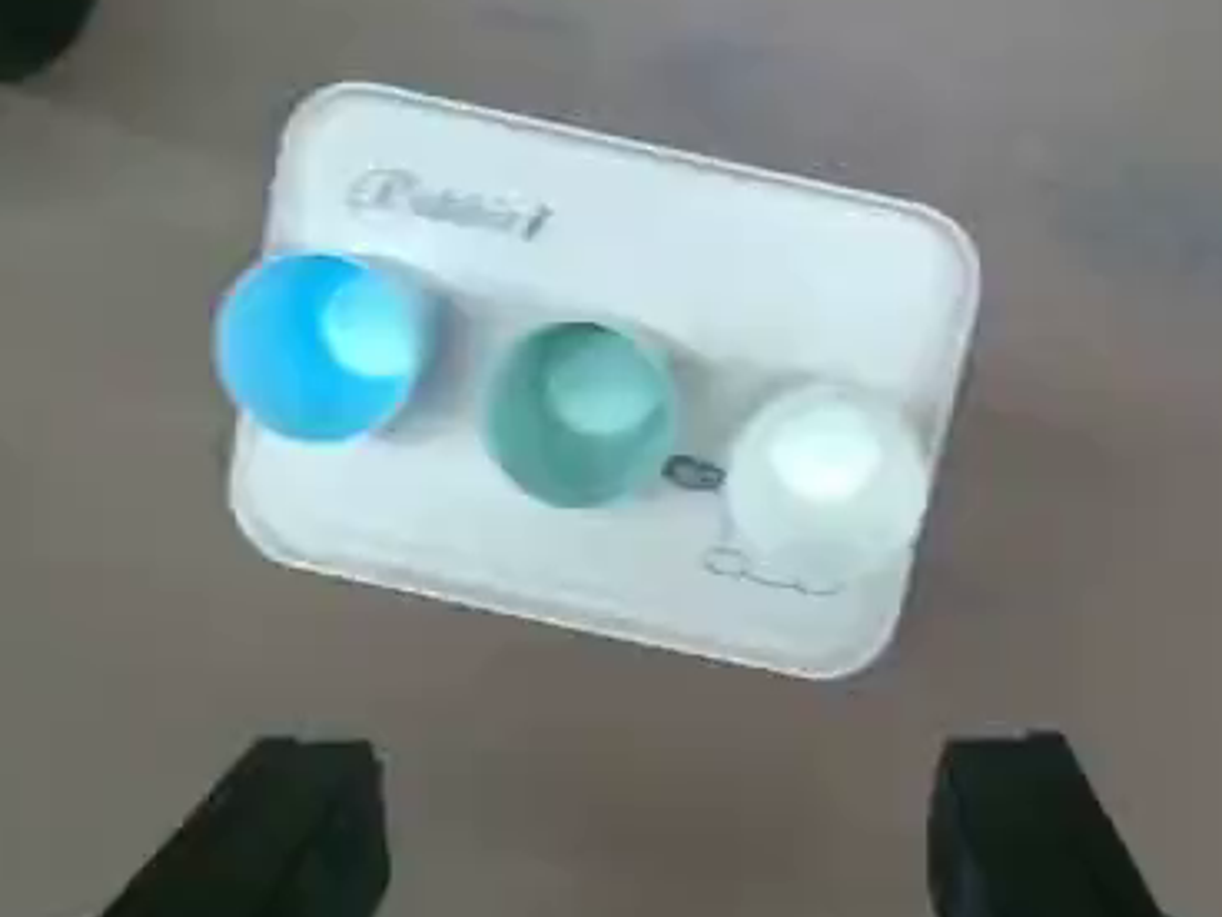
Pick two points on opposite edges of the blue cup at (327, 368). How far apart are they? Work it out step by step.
Actual span ≈ 7.8 cm
Edge pixels: (327, 257), (327, 440)
Apparent span = 440 − 257 = 183 px
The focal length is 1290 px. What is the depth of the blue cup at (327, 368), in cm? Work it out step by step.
Distance = focal length × actual span / apparent span = 1290 × 7.8 / 183 = 55.0 cm
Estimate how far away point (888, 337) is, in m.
0.570
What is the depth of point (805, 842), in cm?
61.2
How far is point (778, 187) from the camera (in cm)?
55.9
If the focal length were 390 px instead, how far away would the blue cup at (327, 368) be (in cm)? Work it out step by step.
Distance = focal length × actual span / apparent span = 390 × 7.8 / 183 = 16.6 cm
